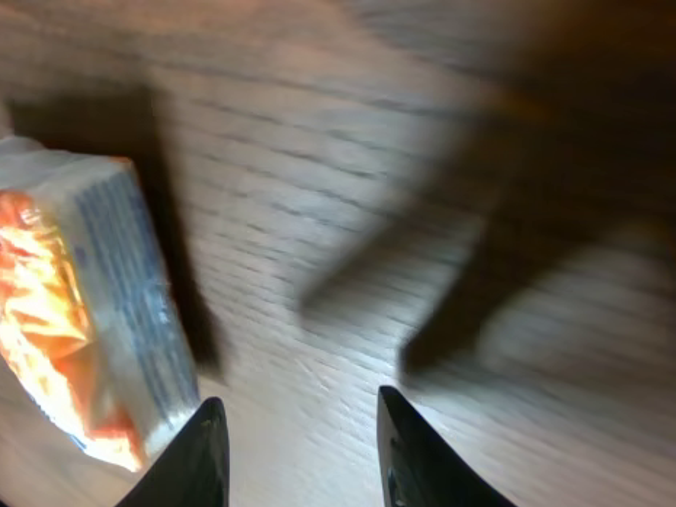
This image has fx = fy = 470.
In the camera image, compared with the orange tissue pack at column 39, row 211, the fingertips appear lower.
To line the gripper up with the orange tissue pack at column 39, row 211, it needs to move 1.8 in to the left.
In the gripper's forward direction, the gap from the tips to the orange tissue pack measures 0.4 in.
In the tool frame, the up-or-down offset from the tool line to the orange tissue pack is 1.7 in up.
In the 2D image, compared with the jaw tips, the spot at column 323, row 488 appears lower.
